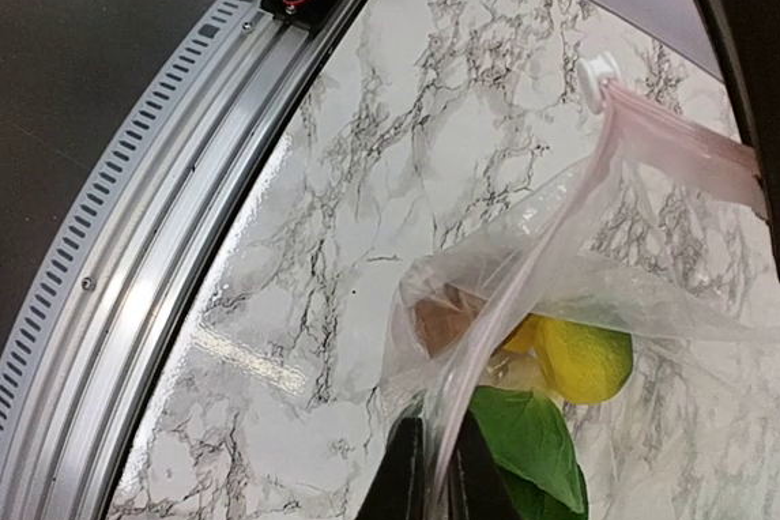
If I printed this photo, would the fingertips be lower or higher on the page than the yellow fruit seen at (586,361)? lower
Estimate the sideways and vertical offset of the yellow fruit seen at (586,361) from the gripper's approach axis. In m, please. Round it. right: 0.10 m, down: 0.11 m
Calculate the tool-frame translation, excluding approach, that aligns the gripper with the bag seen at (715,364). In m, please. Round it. right: 0.30 m, down: 0.24 m
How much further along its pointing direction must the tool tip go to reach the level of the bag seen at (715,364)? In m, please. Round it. 0.22 m
